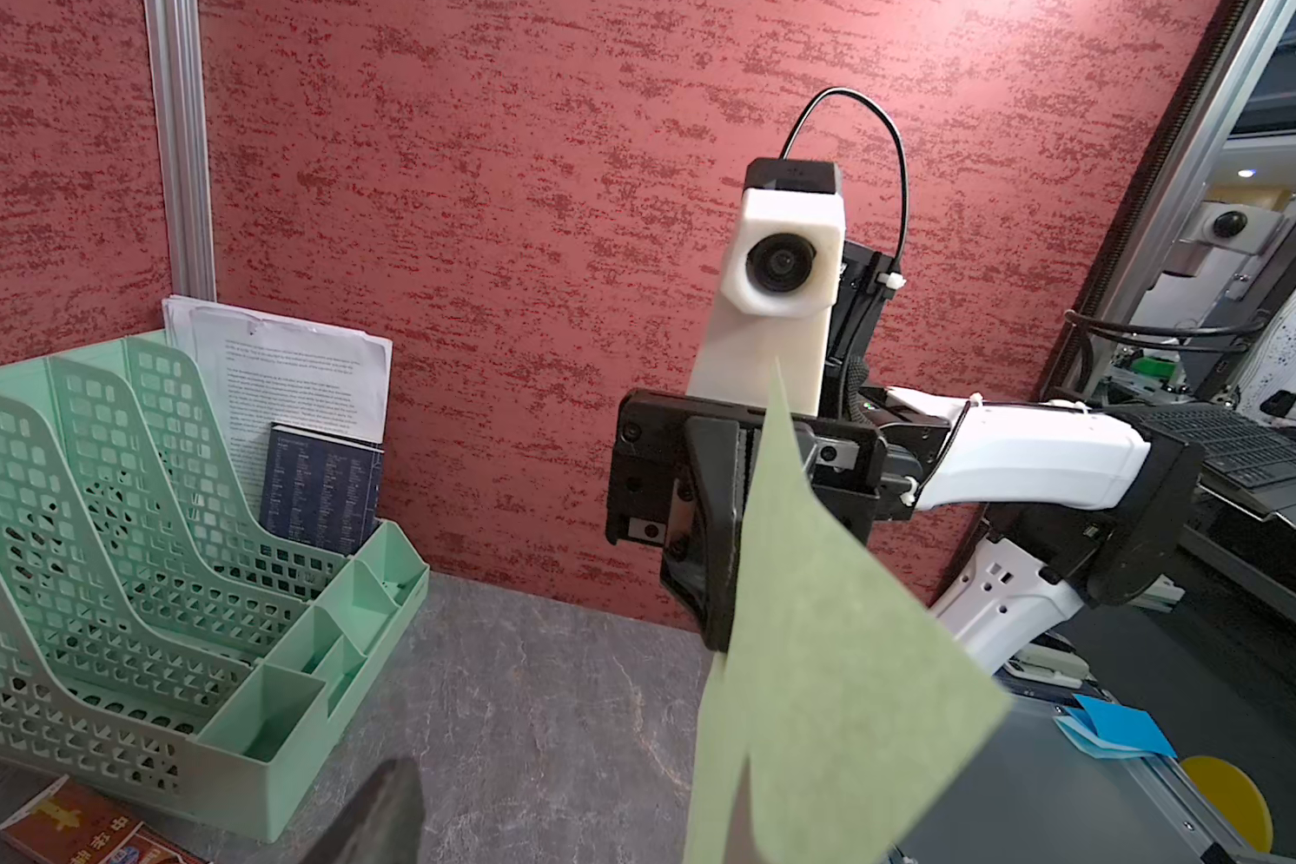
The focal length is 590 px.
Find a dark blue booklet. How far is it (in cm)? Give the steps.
Pixel: (320, 499)
Opposite edges: (264, 477), (377, 503)
Apparent size = √((377 - 264)² + (503 - 477)²) = 116 px
Real size ≈ 13.4 cm
Distance = focal length · real size / apparent size = 590 · 13.4 / 116 = 68.2 cm
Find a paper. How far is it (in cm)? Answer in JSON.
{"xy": [811, 825], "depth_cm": 6.4}
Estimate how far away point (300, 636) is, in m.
0.575
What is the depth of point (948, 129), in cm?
59.9
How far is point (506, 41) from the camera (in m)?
0.600
